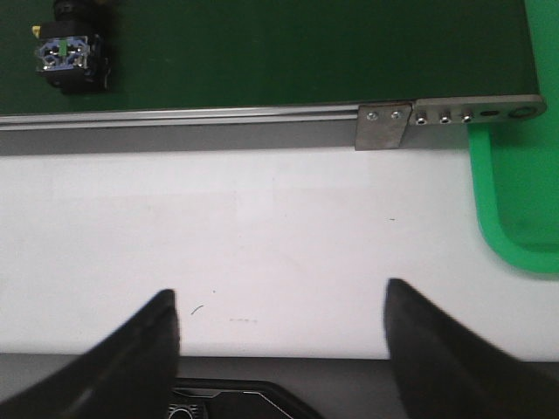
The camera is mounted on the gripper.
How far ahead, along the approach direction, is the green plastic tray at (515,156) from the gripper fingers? 20.3 cm
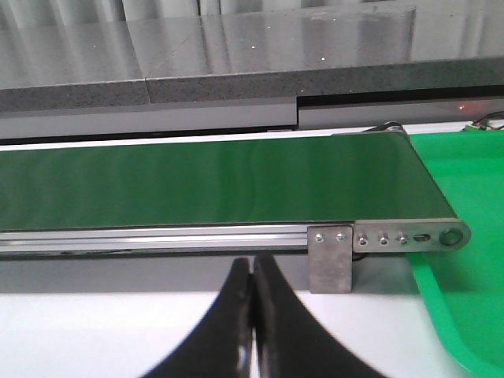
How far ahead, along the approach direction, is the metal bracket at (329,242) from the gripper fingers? 15.5 cm
